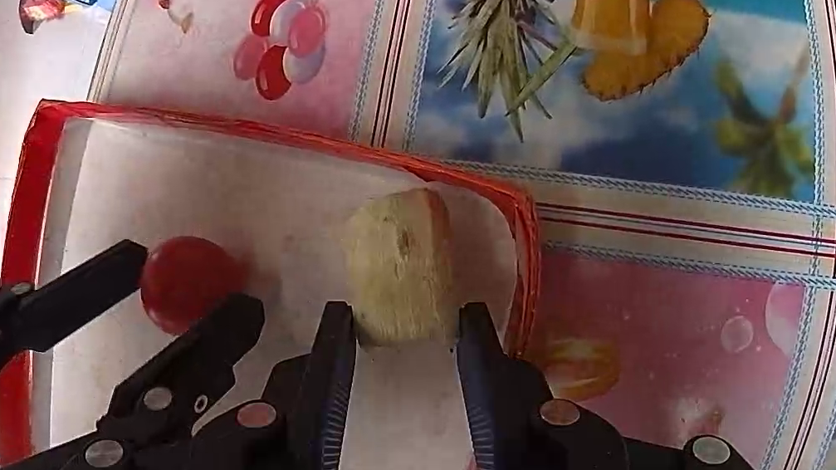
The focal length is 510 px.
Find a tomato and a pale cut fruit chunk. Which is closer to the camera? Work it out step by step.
Tomato: at (187, 276), depth ≈ 14.3 cm
Pale cut fruit chunk: at (398, 238), depth ≈ 11.4 cm
Compare the depths: 11.4 < 14.3
Closer: pale cut fruit chunk
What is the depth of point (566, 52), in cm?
14.3
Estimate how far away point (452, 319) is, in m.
0.112
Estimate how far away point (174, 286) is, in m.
0.141
